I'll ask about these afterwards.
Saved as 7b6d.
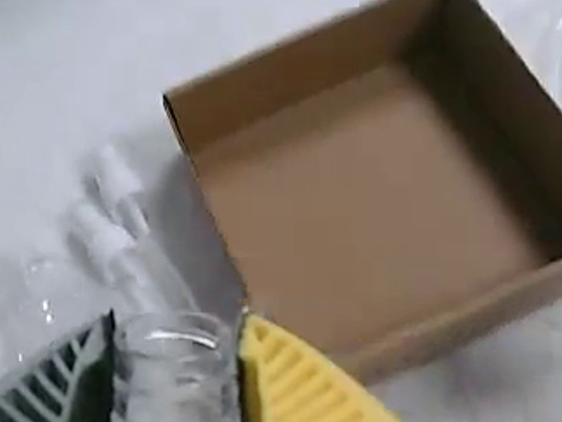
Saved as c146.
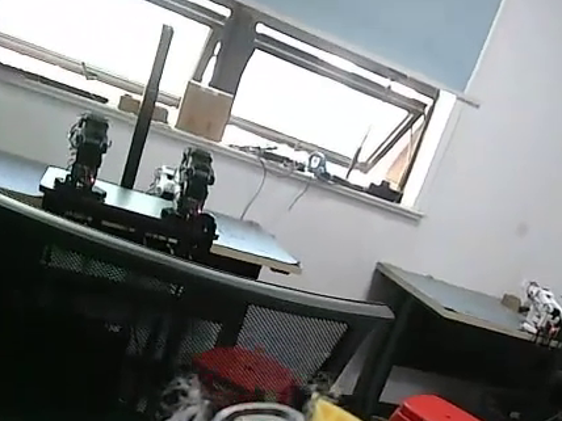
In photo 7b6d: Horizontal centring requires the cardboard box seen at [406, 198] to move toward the left.
